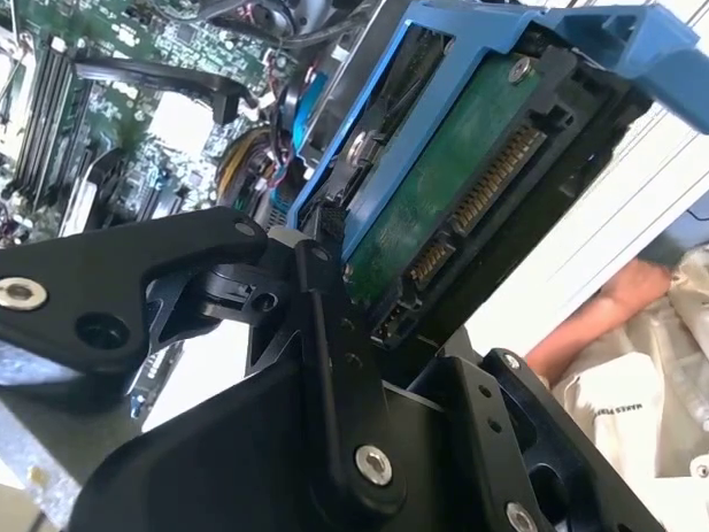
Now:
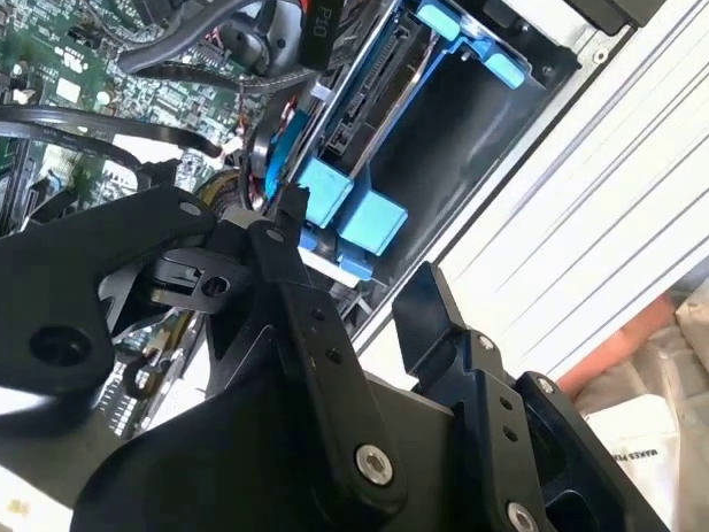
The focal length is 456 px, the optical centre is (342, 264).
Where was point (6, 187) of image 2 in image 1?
[65, 147]
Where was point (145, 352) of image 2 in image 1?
hidden
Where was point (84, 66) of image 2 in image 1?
[136, 40]
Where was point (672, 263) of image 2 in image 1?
[649, 221]
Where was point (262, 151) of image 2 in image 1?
[292, 101]
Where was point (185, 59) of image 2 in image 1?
[222, 34]
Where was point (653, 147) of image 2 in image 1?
hidden
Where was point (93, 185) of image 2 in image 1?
[138, 146]
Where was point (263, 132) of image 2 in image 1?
[294, 85]
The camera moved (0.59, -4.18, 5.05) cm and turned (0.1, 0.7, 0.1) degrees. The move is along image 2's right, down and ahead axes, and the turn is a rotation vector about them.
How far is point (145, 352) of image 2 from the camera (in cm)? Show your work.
Same point in image 1: hidden, so can't triangulate
Depth by eye ≈ 41.0 cm
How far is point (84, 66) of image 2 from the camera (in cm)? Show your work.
Same point in image 1: (136, 40)
Lens distortion: small
Corrected for the turn = (136, 40) rotated by (-0.1, -0.7, -0.1) degrees = (129, 40)
Parallax in x = 129 - 84 = 45 px
Pixels from centre = 129 - 342 = -213 px
Depth = (focal length * move right - pixels from centre * move ahead) / parallax = (456 * 0.59 - (-213) * 5.05) / 45 = (269.04 - (-1075.65)) / 45 = 1344.69 / 45 = 29.9 cm
